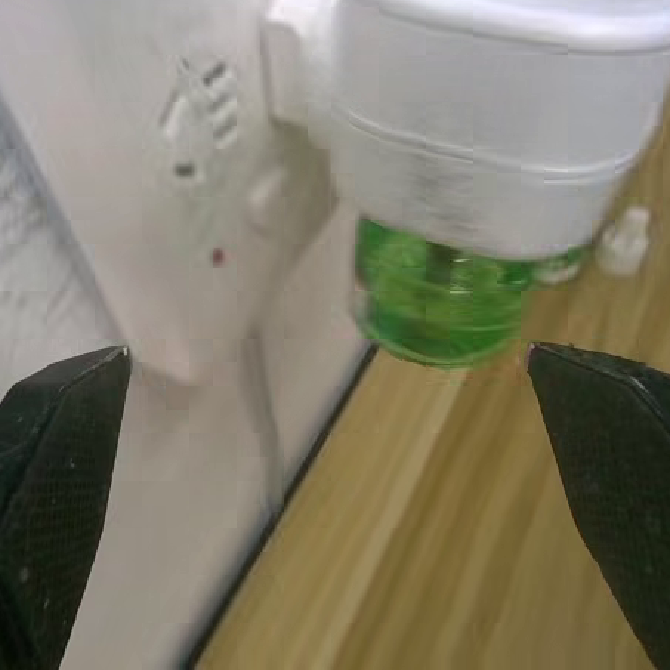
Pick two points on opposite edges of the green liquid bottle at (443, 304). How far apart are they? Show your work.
Actual size ~ 4.0 cm
Opposite edges: (356, 281), (518, 325)
Apparent size = sqrt((518 - 356)**2 + (325 - 281)**2) = 168 px
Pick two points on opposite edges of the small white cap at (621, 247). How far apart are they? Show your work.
Actual size ~ 4.4 cm
Opposite edges: (613, 274), (636, 206)
Apparent size = sqrt((636 - 613)**2 + (274 - 206)**2) = 72 px
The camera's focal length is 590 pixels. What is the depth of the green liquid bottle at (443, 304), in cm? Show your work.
Distance from the camera = focal length * actual size / apparent size = 590 * 4.0 / 168 = 14.0 cm
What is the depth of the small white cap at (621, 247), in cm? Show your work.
Distance from the camera = focal length * actual size / apparent size = 590 * 4.4 / 72 = 36.1 cm
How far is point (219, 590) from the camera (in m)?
0.270
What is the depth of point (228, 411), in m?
0.217
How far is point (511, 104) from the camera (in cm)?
9.0
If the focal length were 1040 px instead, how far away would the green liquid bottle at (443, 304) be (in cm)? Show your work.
Distance from the camera = focal length * actual size / apparent size = 1040 * 4.0 / 168 = 24.8 cm
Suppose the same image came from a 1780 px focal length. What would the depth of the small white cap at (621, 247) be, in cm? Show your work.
Distance from the camera = focal length * actual size / apparent size = 1780 * 4.4 / 72 = 108.8 cm
